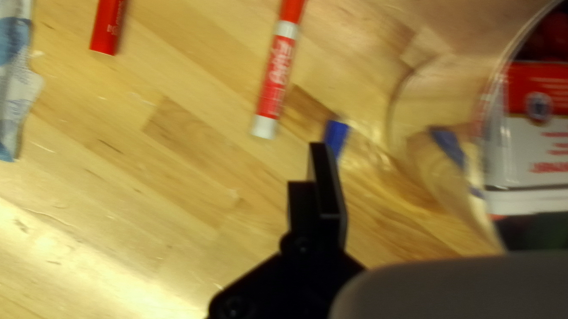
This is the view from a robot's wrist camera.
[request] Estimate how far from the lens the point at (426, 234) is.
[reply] Somewhere near 0.407 m.
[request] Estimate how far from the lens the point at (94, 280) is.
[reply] Somewhere near 0.358 m.
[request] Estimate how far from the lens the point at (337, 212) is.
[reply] Somewhere near 0.110 m.
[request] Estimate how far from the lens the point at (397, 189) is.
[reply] Somewhere near 0.396 m.
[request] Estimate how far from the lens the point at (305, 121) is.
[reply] Somewhere near 0.373 m.
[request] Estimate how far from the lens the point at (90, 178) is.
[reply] Somewhere near 0.347 m.
